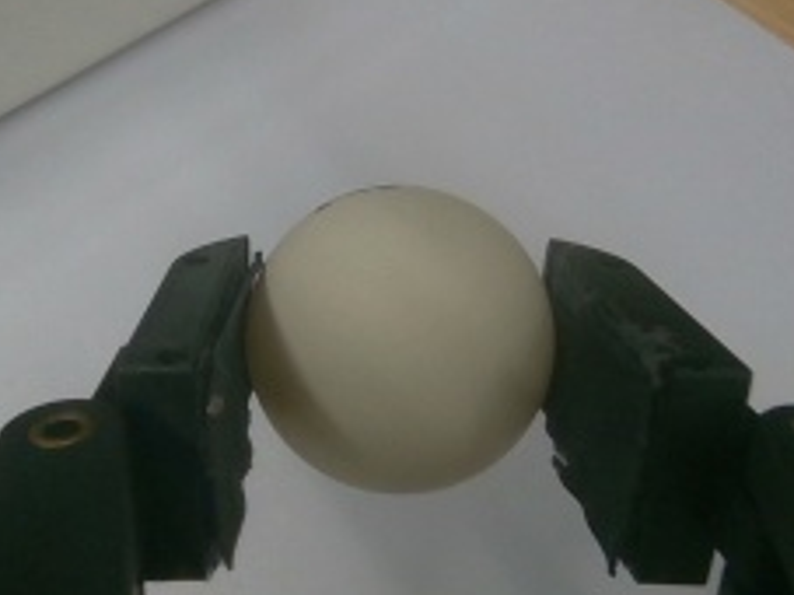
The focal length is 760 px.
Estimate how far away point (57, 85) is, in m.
0.29
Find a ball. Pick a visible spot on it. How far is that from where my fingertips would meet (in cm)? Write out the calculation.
Where the fingertips would meet: pixel (381, 305), depth ≈ 11.2 cm
Ball: pixel (397, 337), depth ≈ 8.3 cm
Ahead = object depth - fingertip depth = 8.3 - 11.2 = -2.9 cm
Right of the fingertips ≈ -0.1 cm
Down from the fingertips ≈ 0.2 cm
Total distance = sqrt(ahead^2 + right^2 + down^2) = sqrt((-2.9)^2 + (-0.1)^2 + 0.2^2) = 2.9 cm
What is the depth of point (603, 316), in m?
0.08
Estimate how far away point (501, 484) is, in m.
0.23
